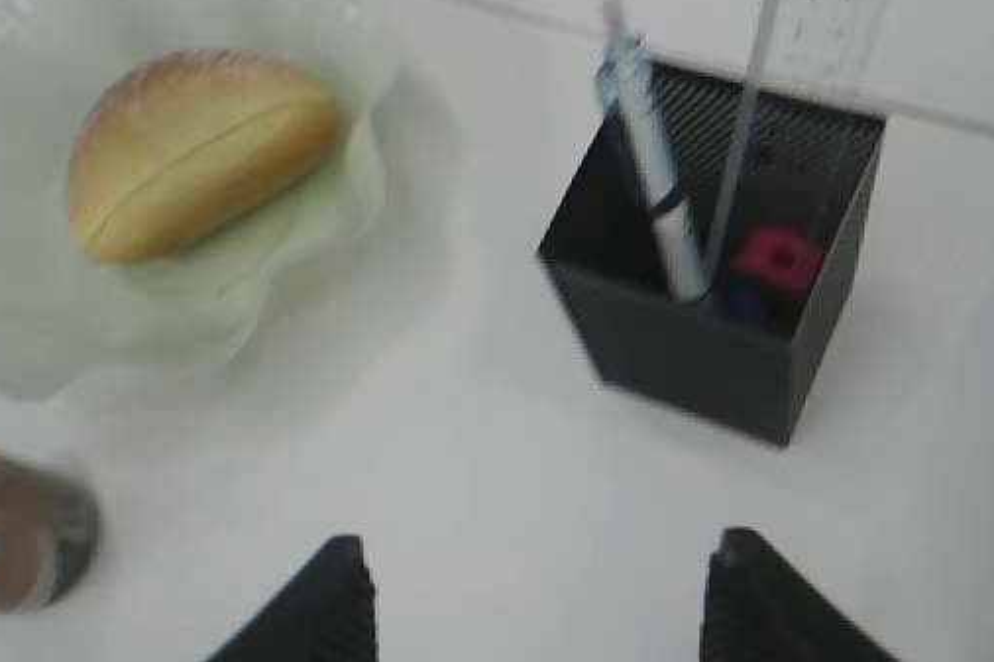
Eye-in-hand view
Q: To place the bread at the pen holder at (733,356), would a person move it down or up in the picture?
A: down
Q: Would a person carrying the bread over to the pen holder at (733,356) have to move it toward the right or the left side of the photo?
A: right
